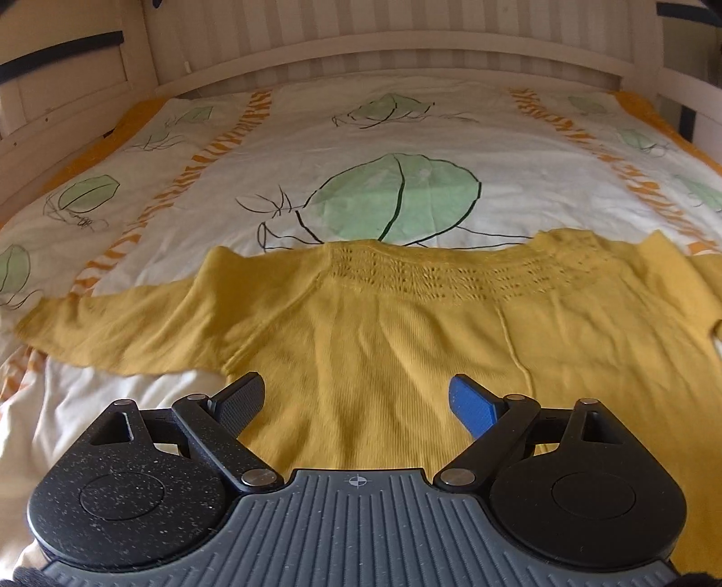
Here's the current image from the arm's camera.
Query: Does pixel (499,530) or pixel (275,375) sit farther from the camera?
Result: pixel (275,375)
Query: Of the two, pixel (386,560) and pixel (511,122), which is closest to the camera?
Result: pixel (386,560)
Query: Let me know the depth of pixel (400,253). Report lengths in inches.
Result: 13 inches
Query: is pixel (466,365) further away than 20 inches from cam
Result: no
Query: Any idea how far pixel (499,530) is from pixel (400,253)? Report lengths in inches.
Result: 12 inches
Query: At what distance from the camera does pixel (155,162) appear? Report lengths in inches.
Result: 25 inches
